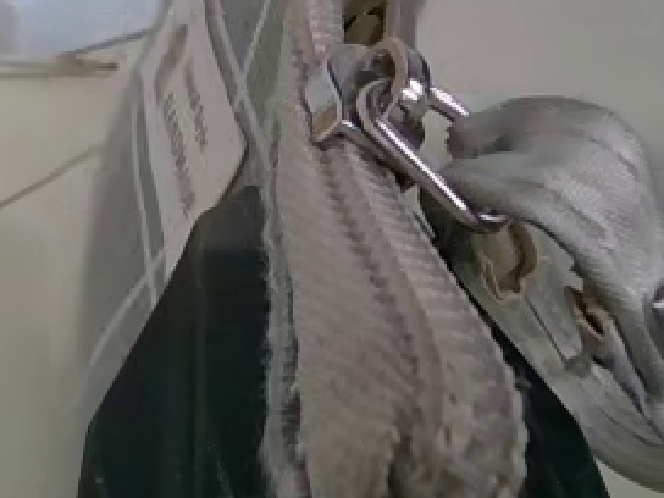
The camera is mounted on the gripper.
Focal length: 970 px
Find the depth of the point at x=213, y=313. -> 70 mm
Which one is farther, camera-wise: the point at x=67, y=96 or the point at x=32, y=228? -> the point at x=67, y=96
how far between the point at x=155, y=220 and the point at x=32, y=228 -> 165 mm
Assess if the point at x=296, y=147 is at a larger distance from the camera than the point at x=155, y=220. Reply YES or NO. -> NO
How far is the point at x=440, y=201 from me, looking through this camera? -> 68 mm
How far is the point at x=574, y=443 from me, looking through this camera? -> 69 mm
